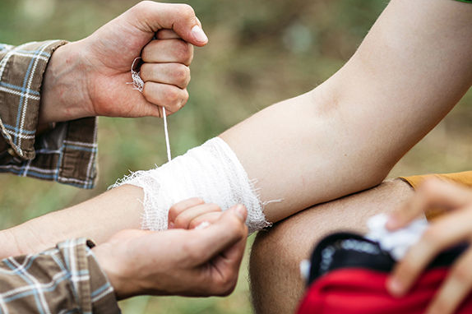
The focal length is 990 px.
distance from camera to the shirt cuff @ [20, 94] (mm) = 797
